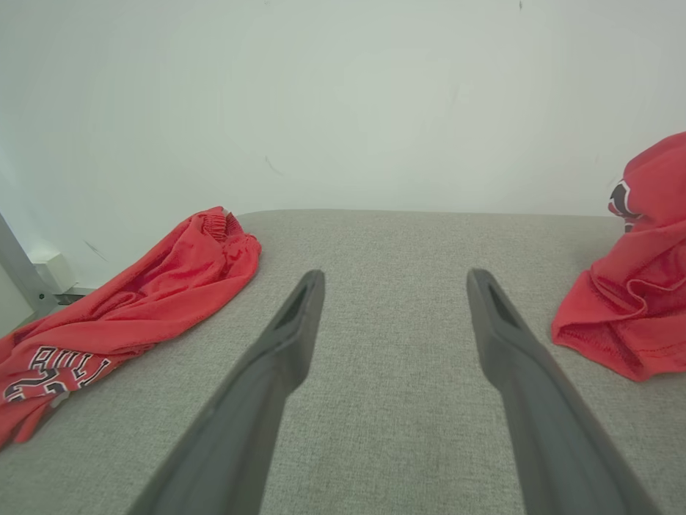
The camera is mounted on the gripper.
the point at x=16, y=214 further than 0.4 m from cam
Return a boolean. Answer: True
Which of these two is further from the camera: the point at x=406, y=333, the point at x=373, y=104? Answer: The point at x=373, y=104
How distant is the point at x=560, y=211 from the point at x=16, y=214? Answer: Around 1.116 m
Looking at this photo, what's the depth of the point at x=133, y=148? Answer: Around 0.710 m
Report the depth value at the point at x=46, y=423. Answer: Around 0.256 m
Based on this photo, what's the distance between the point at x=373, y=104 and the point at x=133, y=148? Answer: Around 0.458 m
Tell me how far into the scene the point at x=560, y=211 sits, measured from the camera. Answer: Around 0.571 m
